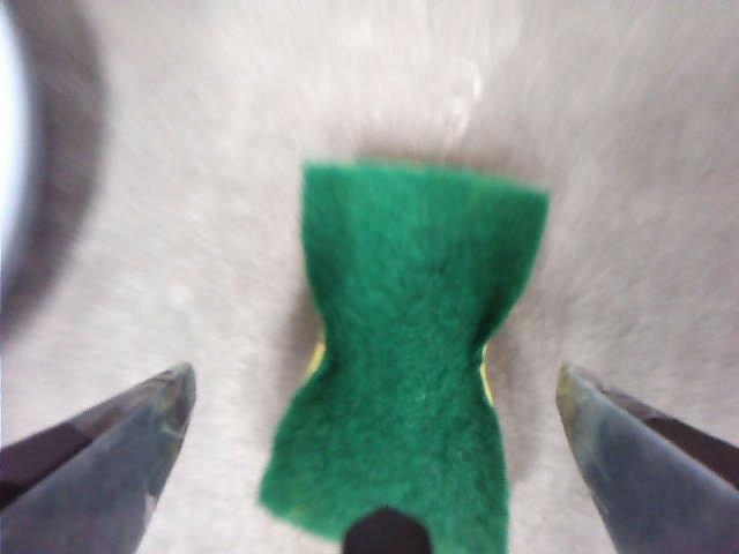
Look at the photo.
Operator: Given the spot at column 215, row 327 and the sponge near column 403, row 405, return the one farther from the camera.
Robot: the spot at column 215, row 327
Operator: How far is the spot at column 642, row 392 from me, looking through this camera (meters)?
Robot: 0.161 m
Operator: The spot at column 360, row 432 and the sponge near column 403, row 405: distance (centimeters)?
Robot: 1.4 cm
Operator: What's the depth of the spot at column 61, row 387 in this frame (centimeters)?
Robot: 18.1 cm
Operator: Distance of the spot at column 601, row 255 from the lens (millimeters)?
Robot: 165 mm
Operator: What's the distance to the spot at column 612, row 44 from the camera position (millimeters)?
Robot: 168 mm
